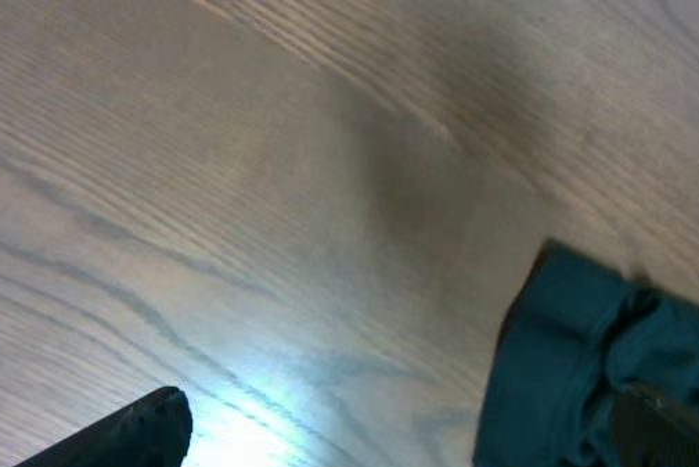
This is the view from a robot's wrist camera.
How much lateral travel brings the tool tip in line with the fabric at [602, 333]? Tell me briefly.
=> From here, 17.2 cm right.
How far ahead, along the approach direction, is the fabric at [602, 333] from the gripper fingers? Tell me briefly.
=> That'd be 24.2 cm.
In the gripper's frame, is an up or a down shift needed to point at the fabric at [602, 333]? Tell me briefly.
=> Move the gripper down.
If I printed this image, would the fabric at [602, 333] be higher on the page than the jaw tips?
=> Yes.
